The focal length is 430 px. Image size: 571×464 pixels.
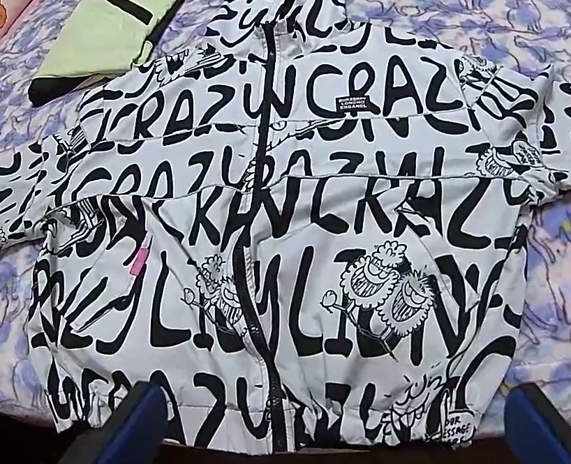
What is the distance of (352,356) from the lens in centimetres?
38.8

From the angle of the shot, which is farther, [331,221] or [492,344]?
[331,221]

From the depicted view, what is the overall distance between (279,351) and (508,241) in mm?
260

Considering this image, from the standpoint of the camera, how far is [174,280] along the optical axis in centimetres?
46.6

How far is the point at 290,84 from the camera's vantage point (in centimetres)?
59.4

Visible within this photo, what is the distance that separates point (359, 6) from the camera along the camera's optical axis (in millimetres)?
669

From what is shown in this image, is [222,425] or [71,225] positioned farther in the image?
[71,225]

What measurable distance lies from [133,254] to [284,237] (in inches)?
7.41

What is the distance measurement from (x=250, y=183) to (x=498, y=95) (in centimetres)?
34.8

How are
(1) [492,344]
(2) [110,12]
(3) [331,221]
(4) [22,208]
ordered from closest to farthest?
1. (1) [492,344]
2. (3) [331,221]
3. (4) [22,208]
4. (2) [110,12]

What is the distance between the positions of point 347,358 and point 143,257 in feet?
0.877

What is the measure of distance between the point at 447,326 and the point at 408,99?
0.309 meters

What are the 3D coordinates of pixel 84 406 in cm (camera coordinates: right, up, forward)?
(-23.6, -19.1, 42.2)

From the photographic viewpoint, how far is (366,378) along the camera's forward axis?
393 mm

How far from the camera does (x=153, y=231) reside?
1.638 feet

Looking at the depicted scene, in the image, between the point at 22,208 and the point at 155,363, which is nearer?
the point at 155,363

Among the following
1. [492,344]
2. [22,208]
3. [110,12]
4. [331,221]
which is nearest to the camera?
[492,344]

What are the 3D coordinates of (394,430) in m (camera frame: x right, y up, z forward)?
(0.100, -0.188, 0.367)

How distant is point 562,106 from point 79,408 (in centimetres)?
74.1

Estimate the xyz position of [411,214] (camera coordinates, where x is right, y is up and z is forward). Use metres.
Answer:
(0.135, 0.020, 0.448)

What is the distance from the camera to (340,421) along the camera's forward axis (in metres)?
0.380

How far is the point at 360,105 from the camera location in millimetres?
558

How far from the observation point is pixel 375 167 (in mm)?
482
